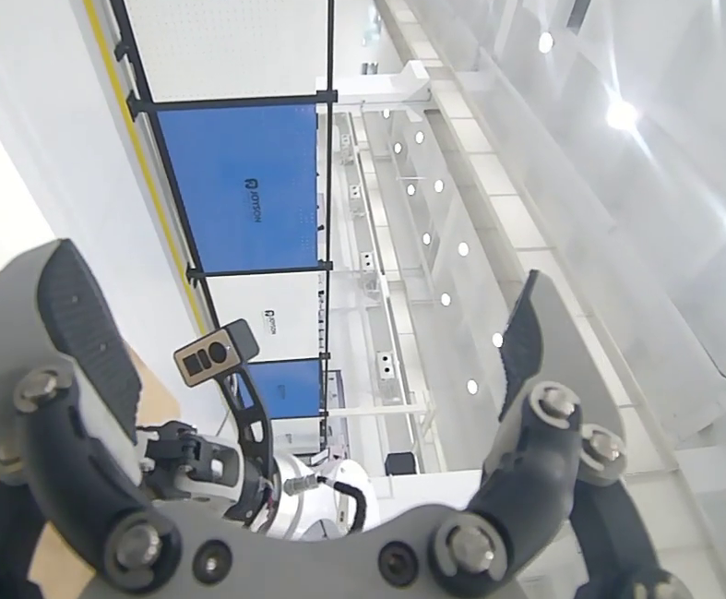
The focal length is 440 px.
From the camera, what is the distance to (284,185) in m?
2.927

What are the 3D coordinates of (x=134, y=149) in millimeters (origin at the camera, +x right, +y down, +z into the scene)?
(-1338, -875, 2365)

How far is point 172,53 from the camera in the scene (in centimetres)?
212.5

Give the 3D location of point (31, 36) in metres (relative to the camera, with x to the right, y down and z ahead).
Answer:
(-1.221, -0.969, 1.362)

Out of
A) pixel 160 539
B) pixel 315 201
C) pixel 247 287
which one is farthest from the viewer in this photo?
pixel 247 287

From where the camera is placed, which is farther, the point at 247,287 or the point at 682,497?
the point at 682,497

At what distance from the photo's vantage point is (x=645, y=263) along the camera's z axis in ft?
17.142

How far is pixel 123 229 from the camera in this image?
7.391 ft

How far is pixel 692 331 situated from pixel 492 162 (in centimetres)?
348.3

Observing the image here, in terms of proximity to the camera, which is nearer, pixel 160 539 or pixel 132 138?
pixel 160 539

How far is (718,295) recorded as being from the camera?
4.600m

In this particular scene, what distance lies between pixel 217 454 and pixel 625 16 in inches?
247.07

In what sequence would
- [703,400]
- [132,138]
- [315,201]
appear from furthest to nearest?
1. [703,400]
2. [315,201]
3. [132,138]

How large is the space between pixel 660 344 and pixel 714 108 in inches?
97.94

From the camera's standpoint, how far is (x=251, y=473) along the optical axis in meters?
0.317

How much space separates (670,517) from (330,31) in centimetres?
546.5

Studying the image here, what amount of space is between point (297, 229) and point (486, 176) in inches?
175.66

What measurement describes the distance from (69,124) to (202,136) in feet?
3.117

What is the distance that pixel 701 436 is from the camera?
16.114ft

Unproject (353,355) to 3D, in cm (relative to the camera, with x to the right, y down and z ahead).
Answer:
(-14.8, 89.4, 726.5)

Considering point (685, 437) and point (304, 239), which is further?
point (685, 437)

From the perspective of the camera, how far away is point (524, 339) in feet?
0.367

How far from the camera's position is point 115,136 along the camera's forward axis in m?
2.124
